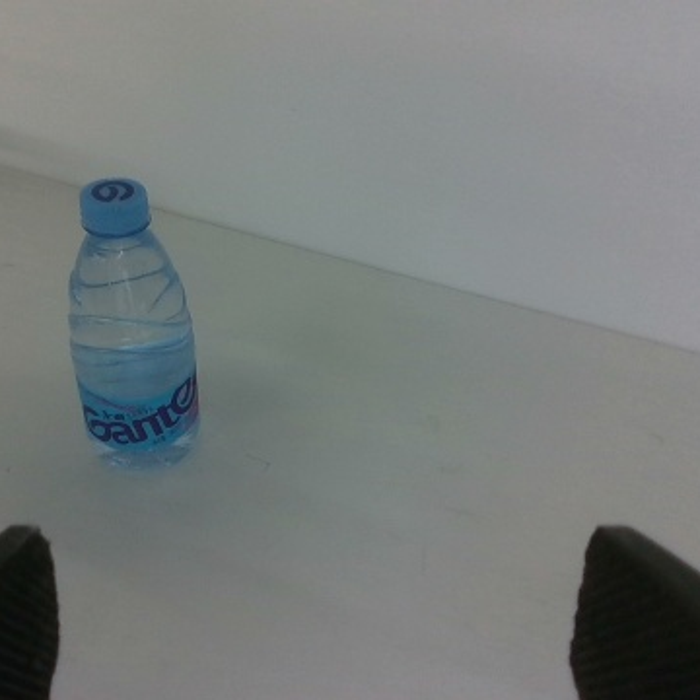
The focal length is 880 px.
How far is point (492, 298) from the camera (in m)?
0.632
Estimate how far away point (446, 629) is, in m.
0.426
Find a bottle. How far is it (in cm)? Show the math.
Location: (133, 347)
Edge pixels: (71, 327), (189, 319)
Span in pixels = sqrt((189 - 71)^2 + (327 - 319)^2) = 118 px
True span: about 6.0 cm
Depth = focal length * true span / span in pixels = 880 * 6.0 / 118 = 44.7 cm
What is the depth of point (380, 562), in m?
0.456
